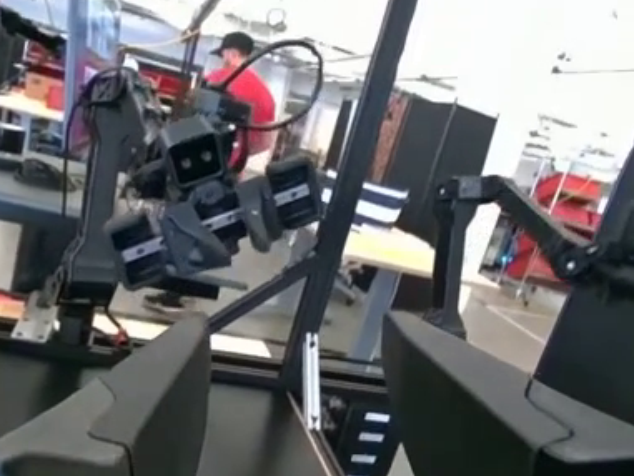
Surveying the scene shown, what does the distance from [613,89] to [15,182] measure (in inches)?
216.26

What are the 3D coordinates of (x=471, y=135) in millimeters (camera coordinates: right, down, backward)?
(1281, -862, -4732)

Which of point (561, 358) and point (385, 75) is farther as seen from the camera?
point (561, 358)

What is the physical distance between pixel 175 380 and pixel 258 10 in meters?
5.769

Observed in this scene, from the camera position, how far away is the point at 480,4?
5043mm

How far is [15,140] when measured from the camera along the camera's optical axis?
1.364 metres

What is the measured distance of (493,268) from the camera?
5.994 m

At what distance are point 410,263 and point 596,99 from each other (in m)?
3.951

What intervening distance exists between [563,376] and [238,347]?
2.255 meters

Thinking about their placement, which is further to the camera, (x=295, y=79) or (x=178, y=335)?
(x=295, y=79)

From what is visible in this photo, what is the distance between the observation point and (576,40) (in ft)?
17.591

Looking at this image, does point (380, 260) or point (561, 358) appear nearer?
point (380, 260)

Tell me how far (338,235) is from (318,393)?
0.250m

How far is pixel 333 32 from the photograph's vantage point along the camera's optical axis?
5358mm

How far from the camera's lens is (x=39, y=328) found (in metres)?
0.777

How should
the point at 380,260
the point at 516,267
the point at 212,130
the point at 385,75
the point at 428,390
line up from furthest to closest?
1. the point at 516,267
2. the point at 380,260
3. the point at 385,75
4. the point at 212,130
5. the point at 428,390

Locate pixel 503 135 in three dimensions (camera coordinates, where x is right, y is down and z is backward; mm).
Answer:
(1638, -913, -5043)

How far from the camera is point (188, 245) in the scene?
42.9cm

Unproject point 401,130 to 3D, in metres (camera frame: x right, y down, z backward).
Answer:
(0.723, -0.938, -4.848)

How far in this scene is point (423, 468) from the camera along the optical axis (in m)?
0.089

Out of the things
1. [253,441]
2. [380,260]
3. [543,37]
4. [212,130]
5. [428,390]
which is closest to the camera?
[428,390]

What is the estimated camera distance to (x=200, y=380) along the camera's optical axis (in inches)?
3.52

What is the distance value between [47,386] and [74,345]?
0.331ft
